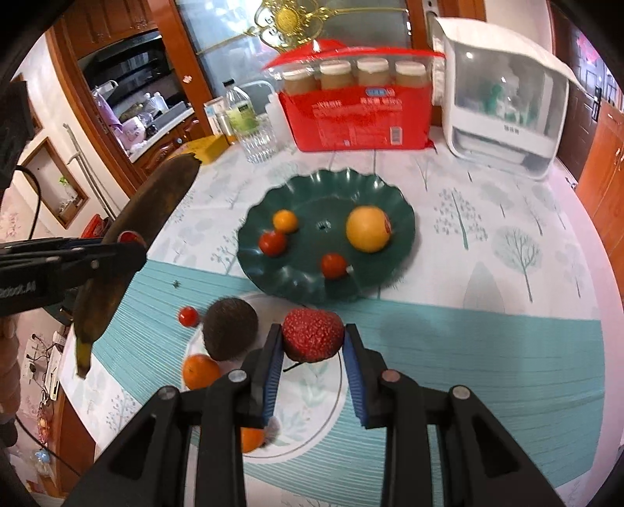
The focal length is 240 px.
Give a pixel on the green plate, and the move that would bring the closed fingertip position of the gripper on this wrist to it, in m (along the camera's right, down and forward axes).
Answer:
[273, 281], offset (-0.048, -0.021, 0.153)

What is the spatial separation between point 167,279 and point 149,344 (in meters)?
0.115

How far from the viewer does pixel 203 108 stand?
59.0cm

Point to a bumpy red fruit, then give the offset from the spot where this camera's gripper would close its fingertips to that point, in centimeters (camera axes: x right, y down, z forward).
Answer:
[312, 337], offset (-0.1, -0.5, -2.5)

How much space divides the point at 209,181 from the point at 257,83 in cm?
26.9

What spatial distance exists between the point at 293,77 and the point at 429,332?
44.5 centimetres

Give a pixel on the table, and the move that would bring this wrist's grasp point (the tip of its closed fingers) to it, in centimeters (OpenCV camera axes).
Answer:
(488, 332), offset (19.2, 3.4, 7.5)

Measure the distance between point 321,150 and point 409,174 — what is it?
19.5cm

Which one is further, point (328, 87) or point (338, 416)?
point (328, 87)

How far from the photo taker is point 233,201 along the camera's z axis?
42.7 cm

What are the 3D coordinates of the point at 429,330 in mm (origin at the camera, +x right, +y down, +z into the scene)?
(124, 65, 225)

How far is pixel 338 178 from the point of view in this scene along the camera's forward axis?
366 mm

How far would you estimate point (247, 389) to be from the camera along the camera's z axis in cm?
7.4

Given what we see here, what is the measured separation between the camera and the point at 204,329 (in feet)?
0.736

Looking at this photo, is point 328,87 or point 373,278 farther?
point 328,87

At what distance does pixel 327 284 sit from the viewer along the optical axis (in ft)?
0.893

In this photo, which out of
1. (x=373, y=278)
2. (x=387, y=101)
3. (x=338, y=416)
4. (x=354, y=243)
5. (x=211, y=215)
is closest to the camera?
(x=338, y=416)

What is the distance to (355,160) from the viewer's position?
42.5cm

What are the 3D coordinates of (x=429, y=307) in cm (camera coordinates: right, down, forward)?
(12.9, 4.4, 23.8)

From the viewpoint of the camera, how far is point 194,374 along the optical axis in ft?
0.690
